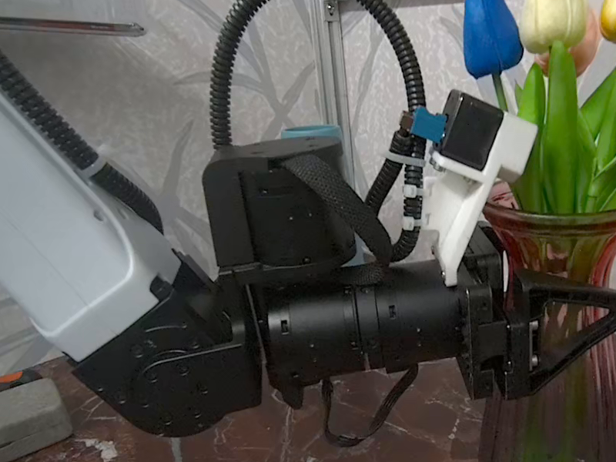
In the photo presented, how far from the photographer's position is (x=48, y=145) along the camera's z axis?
266 mm

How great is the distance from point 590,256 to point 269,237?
167 millimetres

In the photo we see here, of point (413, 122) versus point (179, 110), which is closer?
point (413, 122)

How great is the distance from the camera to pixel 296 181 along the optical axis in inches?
10.34

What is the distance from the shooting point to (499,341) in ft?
0.839

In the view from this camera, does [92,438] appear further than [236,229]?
Yes

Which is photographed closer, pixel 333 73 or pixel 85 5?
pixel 85 5

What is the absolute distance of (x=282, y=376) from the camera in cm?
28.8

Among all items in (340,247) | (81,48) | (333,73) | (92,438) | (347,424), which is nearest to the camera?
(340,247)

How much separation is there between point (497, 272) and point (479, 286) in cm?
1.9

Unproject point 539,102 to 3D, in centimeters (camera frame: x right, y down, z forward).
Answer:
(11.7, -6.2, 25.4)

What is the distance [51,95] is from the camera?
2.429ft

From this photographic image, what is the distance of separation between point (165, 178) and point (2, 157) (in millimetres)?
567

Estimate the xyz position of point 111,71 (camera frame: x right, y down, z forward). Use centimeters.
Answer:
(-22.9, -18.0, 76.9)

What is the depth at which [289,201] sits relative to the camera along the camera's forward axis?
26.7cm

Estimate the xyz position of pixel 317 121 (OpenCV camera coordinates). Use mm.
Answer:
(26, -169, 935)

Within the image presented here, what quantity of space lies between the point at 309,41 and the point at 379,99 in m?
0.144

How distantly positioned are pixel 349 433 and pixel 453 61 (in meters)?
0.497

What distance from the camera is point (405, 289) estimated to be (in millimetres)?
277

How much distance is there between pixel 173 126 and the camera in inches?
32.17

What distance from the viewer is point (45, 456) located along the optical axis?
50.6 centimetres

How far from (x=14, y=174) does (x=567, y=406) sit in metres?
0.291

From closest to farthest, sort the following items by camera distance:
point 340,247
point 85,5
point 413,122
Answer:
1. point 413,122
2. point 340,247
3. point 85,5
